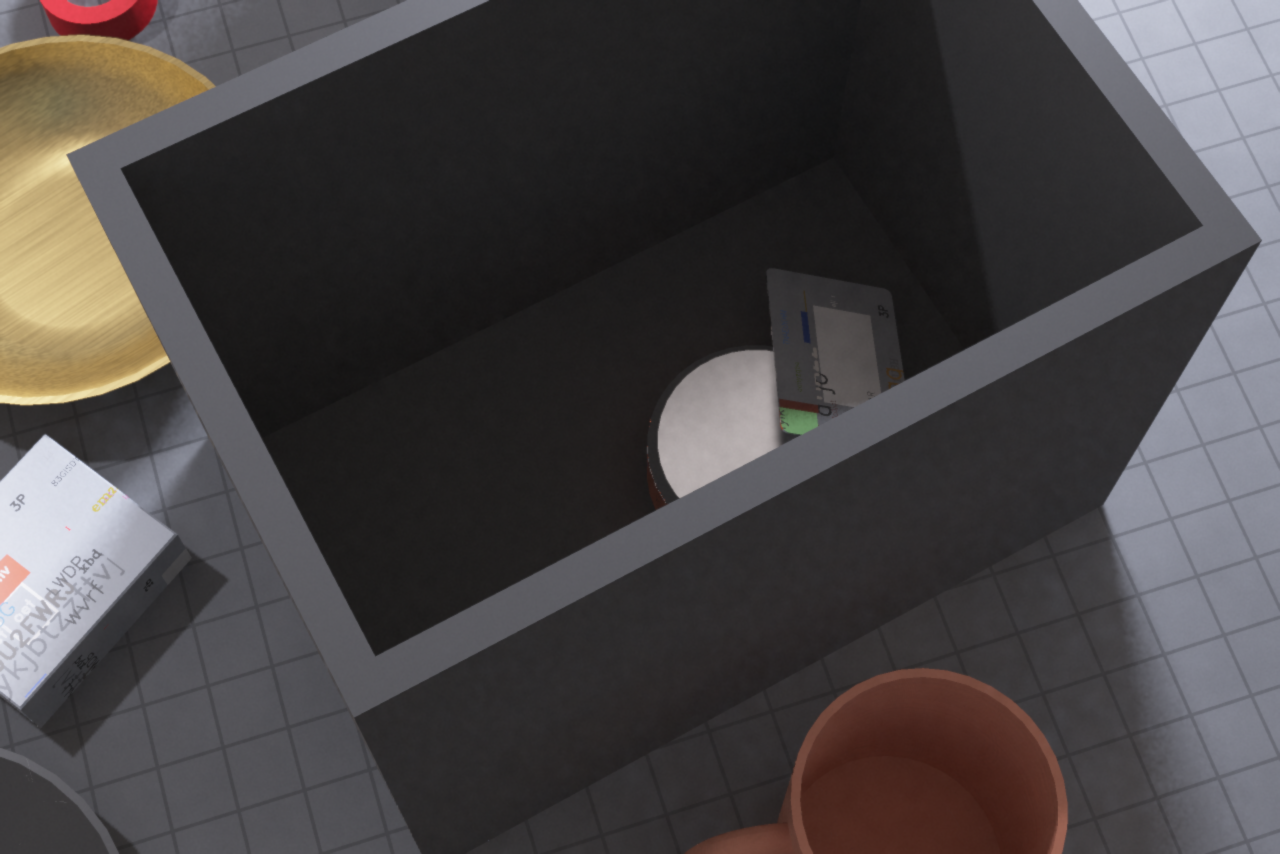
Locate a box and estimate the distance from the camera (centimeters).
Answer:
[71, 575], 75.6 centimeters

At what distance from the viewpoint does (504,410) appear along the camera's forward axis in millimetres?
811

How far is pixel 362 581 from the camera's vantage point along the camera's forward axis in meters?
0.782

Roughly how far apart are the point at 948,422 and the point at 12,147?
1.504 ft

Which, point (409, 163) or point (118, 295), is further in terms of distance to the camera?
point (118, 295)

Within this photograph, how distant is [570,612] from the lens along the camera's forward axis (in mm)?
558

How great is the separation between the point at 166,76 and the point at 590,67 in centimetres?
23.5

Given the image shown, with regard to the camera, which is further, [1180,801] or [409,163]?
[1180,801]

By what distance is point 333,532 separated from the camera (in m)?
0.790

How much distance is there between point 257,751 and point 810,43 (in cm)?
34.1

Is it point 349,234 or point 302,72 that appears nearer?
point 302,72

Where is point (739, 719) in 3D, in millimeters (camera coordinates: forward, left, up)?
(764, -38, -112)

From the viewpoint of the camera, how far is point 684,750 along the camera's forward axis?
0.759m

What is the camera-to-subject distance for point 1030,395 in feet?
2.003

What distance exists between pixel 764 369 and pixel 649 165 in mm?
91

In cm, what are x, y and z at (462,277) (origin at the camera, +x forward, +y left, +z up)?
(77.7, 6.9, 5.8)

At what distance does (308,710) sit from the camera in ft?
2.510

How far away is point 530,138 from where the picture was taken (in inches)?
28.13
